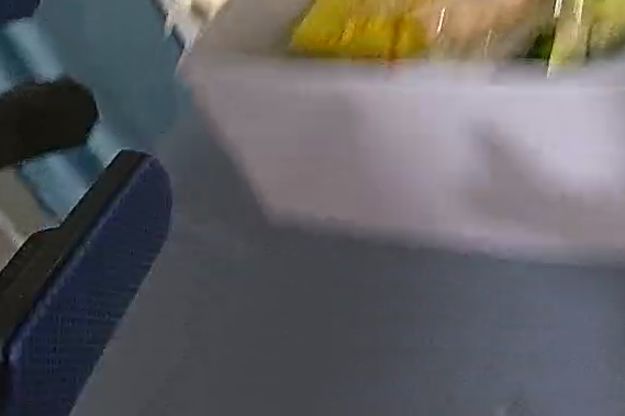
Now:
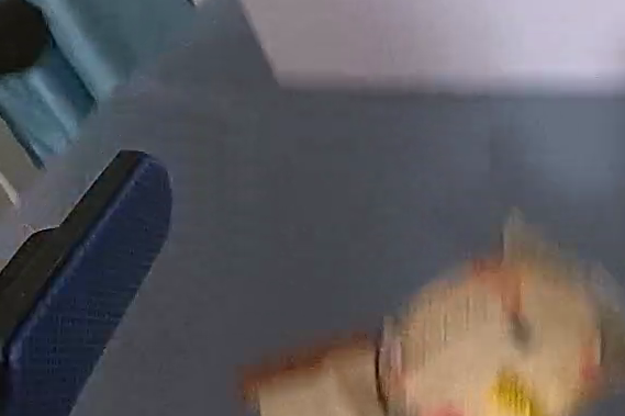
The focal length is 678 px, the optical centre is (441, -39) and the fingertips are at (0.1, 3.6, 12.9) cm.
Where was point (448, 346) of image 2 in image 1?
out of view
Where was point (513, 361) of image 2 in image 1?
out of view
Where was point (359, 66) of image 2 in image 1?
[353, 214]
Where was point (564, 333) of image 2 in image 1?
out of view
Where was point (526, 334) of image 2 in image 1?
out of view
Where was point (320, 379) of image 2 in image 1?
out of view
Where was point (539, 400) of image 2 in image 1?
out of view
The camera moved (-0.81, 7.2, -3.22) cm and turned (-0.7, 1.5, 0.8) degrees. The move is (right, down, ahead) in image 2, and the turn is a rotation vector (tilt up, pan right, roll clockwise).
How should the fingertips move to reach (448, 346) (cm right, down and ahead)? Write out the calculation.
Match in image 1: out of view, so can't triangulate
Depth ≈ 19.9 cm
Right of the camera ≈ 0.2 cm
Down from the camera ≈ 12.8 cm
Offset = (right, down, depth) − fingertips = (0.2, 12.8, 19.9) − (0.1, 3.6, 12.9) = (0.1, 9.2, 7.0) cm
Would closing now pinch that exact spot? no
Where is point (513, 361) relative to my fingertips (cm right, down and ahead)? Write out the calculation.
Match in image 1: out of view, so can't triangulate
Depth ≈ 19.3 cm
Right of the camera ≈ 2.3 cm
Down from the camera ≈ 13.1 cm
Offset = (right, down, depth) − fingertips = (2.3, 13.1, 19.3) − (0.1, 3.6, 12.9) = (2.2, 9.5, 6.4) cm
Would closing now pinch that exact spot? no
